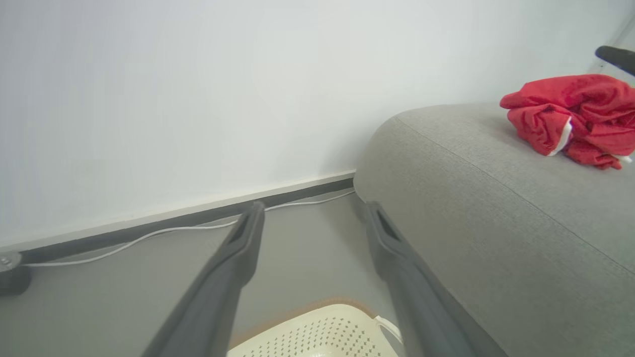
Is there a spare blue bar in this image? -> no
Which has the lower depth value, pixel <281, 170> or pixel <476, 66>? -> pixel <281, 170>
